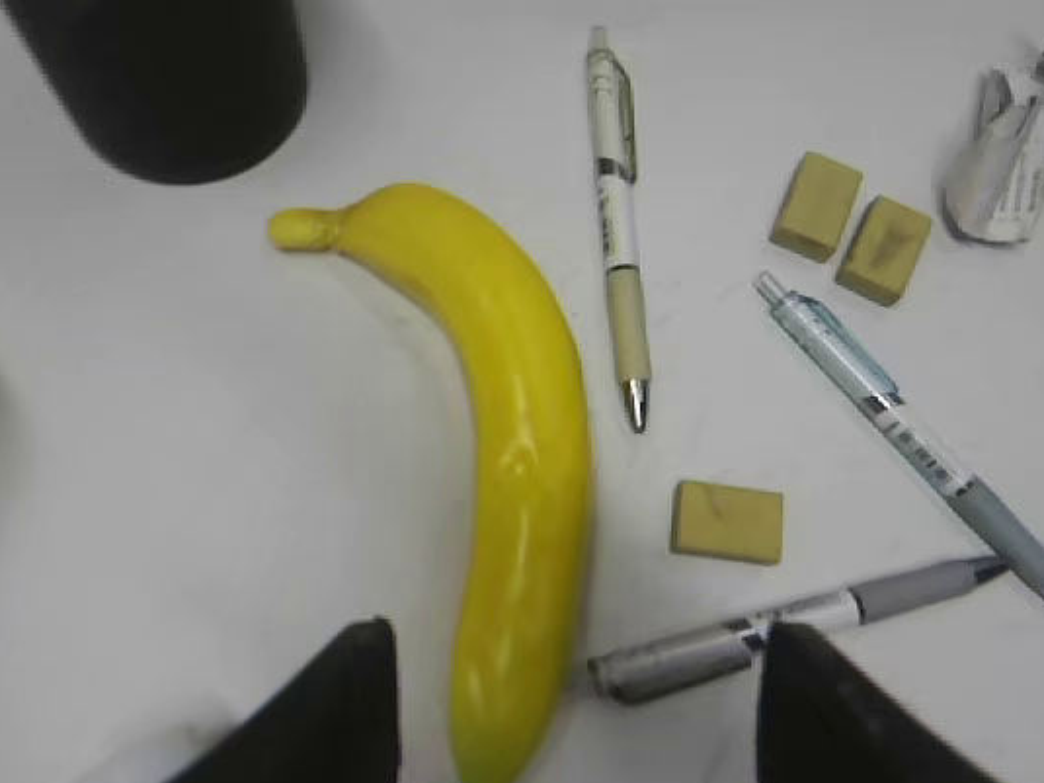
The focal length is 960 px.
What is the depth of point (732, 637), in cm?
28.5
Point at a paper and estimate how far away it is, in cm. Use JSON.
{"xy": [996, 186], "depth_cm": 34.8}
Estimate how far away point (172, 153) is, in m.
0.303
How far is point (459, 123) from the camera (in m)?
0.332
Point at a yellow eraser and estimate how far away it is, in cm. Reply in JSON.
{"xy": [814, 215], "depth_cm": 32.5}
